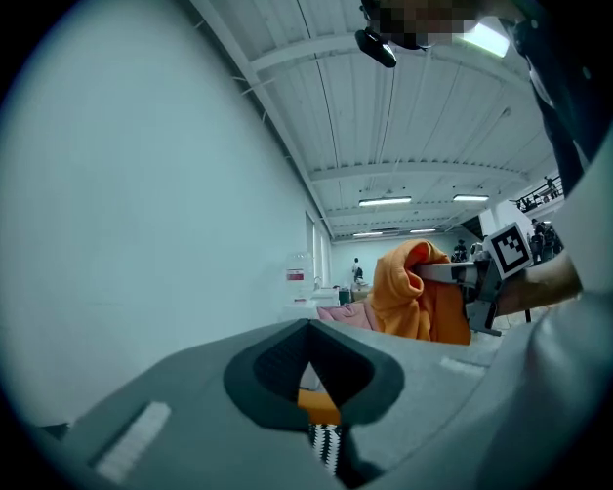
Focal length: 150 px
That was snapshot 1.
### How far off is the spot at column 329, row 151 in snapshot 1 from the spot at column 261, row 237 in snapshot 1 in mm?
1732

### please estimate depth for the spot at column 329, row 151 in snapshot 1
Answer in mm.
1999

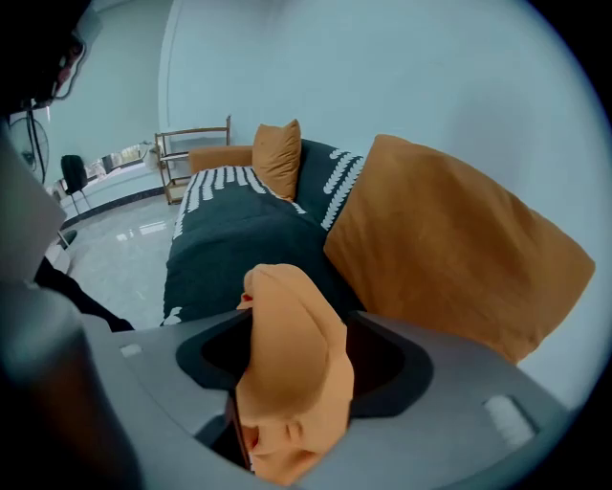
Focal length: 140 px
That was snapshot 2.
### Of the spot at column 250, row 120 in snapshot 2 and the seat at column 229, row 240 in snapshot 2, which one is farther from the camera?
spot at column 250, row 120 in snapshot 2

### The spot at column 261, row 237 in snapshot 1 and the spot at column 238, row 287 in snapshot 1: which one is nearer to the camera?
spot at column 238, row 287 in snapshot 1

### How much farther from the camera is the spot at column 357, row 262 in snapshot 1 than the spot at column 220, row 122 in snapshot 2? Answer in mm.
3366

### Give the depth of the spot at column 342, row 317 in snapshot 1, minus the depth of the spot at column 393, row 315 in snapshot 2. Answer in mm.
797

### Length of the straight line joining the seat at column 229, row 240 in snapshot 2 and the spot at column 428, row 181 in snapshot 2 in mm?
504

